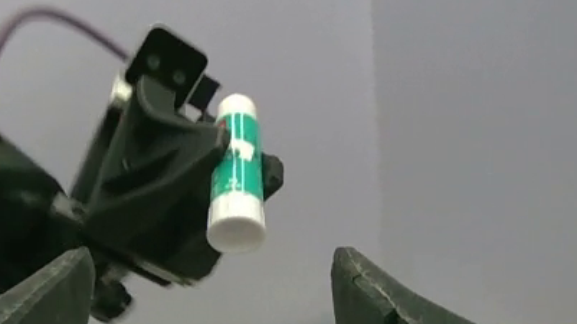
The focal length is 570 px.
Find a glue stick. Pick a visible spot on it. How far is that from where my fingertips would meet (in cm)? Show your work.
Where the fingertips would meet: at (211, 262), depth ≈ 14.9 cm
Glue stick: at (236, 228), depth ≈ 19.3 cm
Ahead = object depth - fingertip depth = 19.3 - 14.9 = 4.4 cm
Right of the fingertips ≈ 0.7 cm
Down from the fingertips ≈ -0.6 cm
Total distance = √(ahead² + right² + down²) = √(4.4² + 0.7² + (-0.6)²) = 4.5 cm
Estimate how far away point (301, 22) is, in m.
0.855
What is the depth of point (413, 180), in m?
0.867
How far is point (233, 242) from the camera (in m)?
0.197
